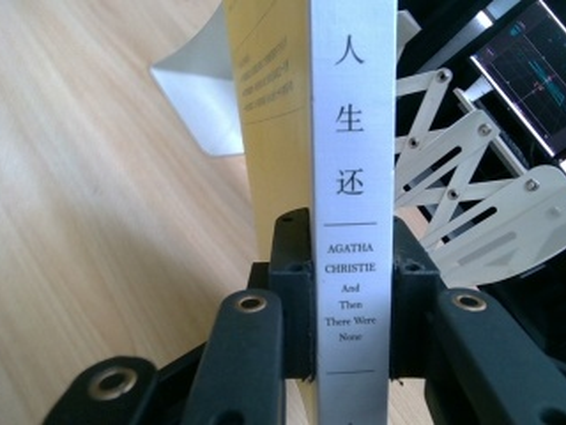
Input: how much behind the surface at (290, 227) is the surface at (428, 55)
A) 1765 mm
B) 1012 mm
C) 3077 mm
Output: A
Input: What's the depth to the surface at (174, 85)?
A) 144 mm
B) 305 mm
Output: B
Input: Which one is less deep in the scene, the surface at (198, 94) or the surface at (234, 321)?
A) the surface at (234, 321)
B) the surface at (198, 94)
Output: A
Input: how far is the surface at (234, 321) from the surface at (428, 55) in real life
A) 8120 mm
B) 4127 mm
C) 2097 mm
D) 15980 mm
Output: C
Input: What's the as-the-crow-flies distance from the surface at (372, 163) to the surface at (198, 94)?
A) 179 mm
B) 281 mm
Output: B
